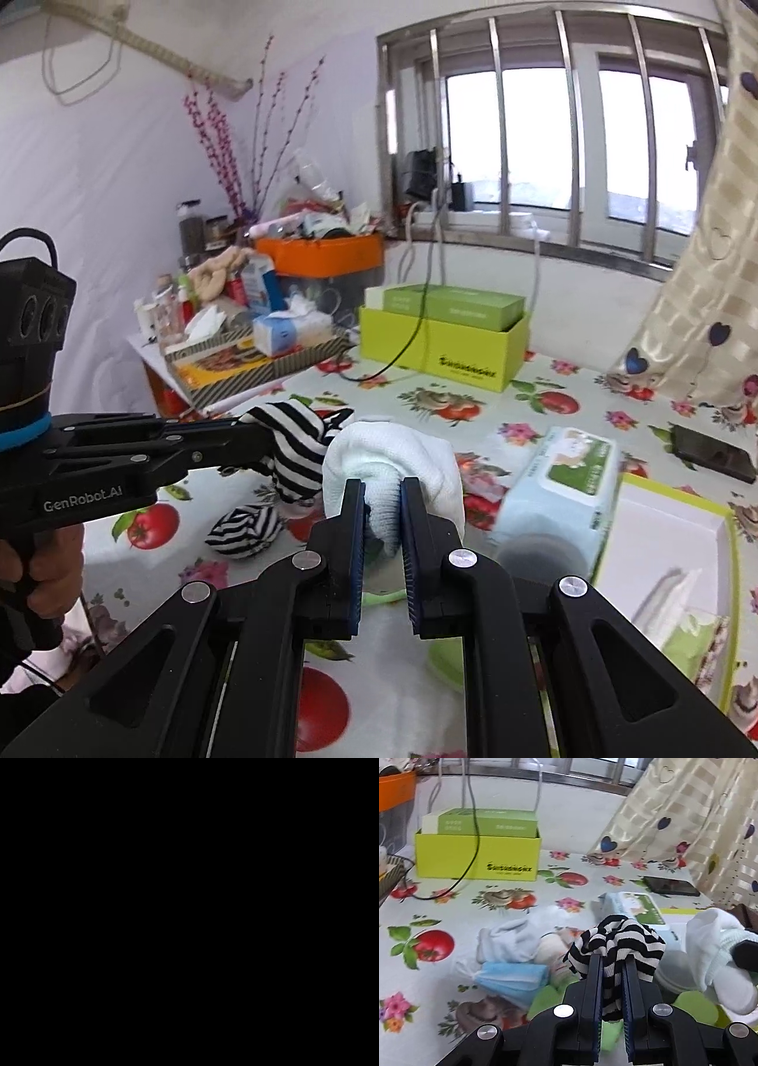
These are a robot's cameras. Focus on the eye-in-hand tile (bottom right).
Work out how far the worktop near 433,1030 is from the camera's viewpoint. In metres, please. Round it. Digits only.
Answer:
0.22
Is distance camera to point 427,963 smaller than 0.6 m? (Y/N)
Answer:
Y
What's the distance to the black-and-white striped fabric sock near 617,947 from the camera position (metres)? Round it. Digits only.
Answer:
0.12
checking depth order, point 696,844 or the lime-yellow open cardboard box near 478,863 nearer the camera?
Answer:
lime-yellow open cardboard box near 478,863
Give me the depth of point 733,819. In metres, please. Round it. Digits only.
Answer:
0.62
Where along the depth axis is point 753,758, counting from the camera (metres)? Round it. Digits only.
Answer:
0.49
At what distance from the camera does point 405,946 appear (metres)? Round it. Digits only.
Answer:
0.31
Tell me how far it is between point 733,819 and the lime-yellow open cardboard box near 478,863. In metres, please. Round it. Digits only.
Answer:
0.75
